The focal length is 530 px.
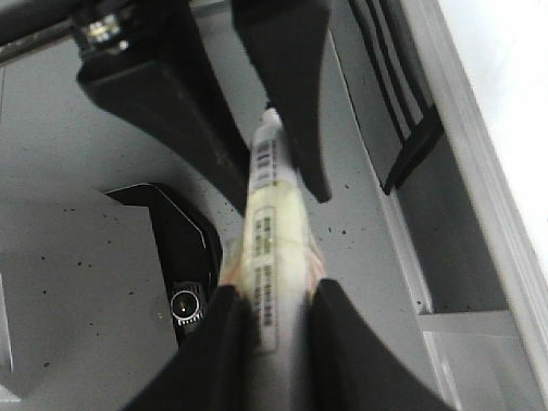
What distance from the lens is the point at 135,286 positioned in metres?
0.811

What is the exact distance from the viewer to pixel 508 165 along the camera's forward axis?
26.6cm

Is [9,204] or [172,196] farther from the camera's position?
[172,196]

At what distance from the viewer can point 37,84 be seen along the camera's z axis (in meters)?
1.220

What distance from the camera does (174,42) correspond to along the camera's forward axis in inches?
4.88

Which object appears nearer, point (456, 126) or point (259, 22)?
point (259, 22)

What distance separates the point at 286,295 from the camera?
0.113m

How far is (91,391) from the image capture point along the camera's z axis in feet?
2.125

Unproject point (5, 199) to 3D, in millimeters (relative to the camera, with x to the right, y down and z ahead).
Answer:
(-308, -7, 616)

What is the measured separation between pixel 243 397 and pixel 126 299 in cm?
71.5

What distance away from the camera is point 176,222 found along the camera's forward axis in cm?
100.3

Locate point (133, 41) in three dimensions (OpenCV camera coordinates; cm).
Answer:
(-3.0, -3.5, 11.3)

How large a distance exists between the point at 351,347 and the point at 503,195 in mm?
207

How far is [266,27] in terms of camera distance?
0.373 ft

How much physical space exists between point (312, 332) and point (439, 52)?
231mm

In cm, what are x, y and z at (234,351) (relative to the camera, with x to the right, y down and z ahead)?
(-0.7, 2.5, 9.3)

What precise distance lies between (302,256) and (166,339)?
30.41 inches

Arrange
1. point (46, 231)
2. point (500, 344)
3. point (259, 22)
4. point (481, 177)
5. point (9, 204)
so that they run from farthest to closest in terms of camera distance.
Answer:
point (46, 231) → point (9, 204) → point (500, 344) → point (481, 177) → point (259, 22)

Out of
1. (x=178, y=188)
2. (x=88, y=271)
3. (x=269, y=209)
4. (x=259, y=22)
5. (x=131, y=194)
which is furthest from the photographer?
(x=178, y=188)

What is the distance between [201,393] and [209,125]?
0.244 feet

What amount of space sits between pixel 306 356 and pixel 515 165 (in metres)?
0.204

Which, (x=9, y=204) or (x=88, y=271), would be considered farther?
(x=88, y=271)

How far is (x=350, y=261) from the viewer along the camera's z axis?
1085 mm
